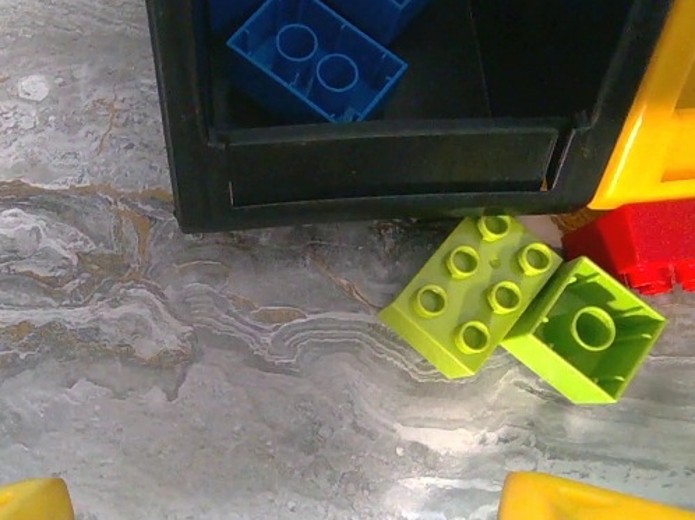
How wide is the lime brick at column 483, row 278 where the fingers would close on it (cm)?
Approximately 3.1 centimetres.
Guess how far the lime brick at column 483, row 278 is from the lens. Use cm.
Approximately 16.4 centimetres.
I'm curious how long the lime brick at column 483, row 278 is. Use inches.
Approximately 1.9 inches.
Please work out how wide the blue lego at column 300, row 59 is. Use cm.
Approximately 4.9 centimetres.
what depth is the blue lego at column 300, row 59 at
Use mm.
Approximately 168 millimetres.
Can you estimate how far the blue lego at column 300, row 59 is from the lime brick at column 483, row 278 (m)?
Approximately 0.087 metres.
